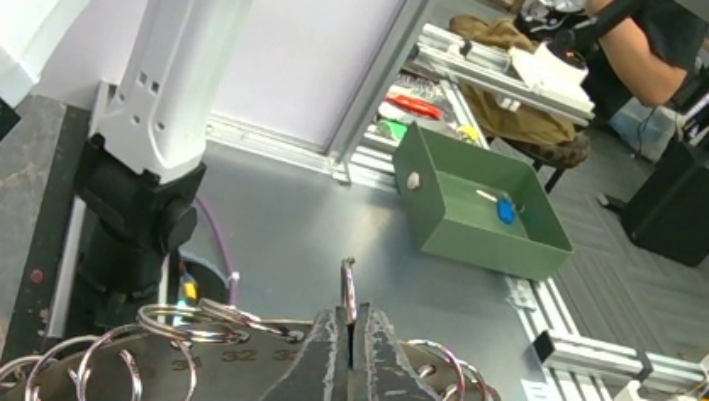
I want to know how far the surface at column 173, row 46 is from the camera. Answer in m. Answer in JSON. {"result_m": 0.462}
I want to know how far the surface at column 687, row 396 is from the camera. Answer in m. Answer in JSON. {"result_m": 0.884}
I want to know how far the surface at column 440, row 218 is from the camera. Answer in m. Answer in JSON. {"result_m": 0.843}
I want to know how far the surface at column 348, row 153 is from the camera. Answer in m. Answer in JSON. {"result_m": 0.936}
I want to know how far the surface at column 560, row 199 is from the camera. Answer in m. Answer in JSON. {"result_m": 3.167}
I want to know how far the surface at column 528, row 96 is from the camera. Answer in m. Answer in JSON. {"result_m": 1.424}
